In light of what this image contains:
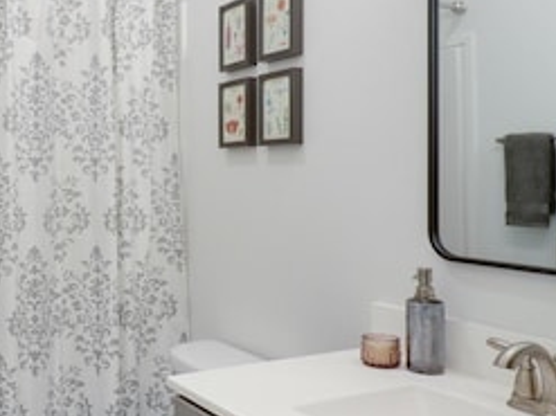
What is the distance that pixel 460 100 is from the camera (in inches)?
56.1

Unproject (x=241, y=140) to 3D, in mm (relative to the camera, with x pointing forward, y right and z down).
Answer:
(1900, -115, -195)

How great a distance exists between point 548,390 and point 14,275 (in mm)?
1330

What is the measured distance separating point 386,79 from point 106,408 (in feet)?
4.14

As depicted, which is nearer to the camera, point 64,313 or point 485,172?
point 485,172

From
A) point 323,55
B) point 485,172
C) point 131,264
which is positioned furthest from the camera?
point 131,264

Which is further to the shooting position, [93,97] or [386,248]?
[93,97]

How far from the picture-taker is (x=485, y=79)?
1391mm

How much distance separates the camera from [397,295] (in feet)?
5.03

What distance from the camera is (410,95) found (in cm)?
150

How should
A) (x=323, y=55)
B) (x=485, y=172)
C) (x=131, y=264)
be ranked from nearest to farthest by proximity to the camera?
(x=485, y=172) < (x=323, y=55) < (x=131, y=264)

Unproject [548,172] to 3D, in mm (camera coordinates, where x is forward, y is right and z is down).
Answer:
(1310, 462, -65)

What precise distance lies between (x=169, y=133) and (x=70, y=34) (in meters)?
0.46

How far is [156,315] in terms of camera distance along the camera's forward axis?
6.90 feet

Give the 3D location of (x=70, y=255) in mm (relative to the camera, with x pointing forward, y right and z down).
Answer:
(1915, -638, 146)

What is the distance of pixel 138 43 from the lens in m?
2.06

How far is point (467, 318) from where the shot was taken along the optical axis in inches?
55.7

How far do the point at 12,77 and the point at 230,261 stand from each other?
0.86m

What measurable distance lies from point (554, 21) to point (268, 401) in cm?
84

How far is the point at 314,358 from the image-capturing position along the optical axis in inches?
57.3

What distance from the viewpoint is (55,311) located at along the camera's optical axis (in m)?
1.88

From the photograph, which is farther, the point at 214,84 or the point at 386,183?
the point at 214,84

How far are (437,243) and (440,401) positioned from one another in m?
0.33
